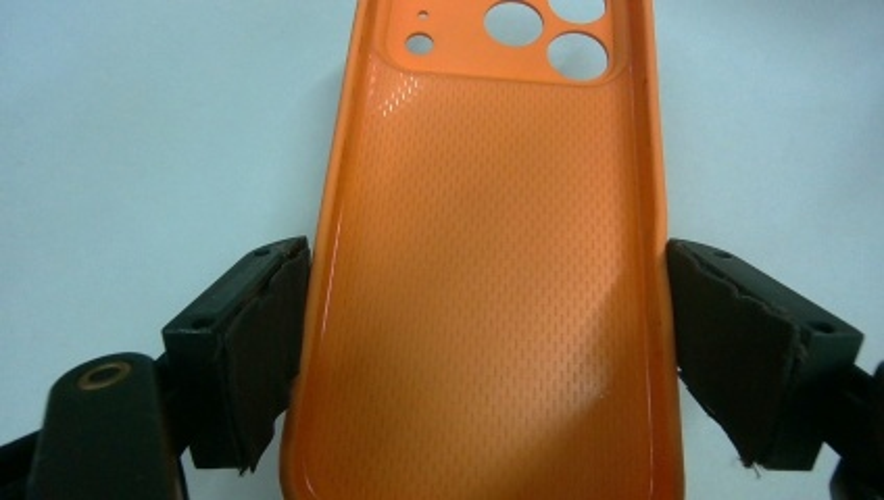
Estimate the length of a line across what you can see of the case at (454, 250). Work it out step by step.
Real size ≈ 7.0 cm
Edges: (315, 250), (664, 250)
Size in pixels = 664 − 315 = 349 px
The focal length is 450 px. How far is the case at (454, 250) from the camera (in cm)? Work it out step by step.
Distance = focal length × real size / size in pixels = 450 × 7.0 / 349 = 9.0 cm
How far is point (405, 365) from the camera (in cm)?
8.9
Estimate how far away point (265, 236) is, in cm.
14.6
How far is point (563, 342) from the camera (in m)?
0.091
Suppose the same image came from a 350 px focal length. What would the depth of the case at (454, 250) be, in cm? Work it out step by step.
Distance = focal length × real size / size in pixels = 350 × 7.0 / 349 = 7.0 cm
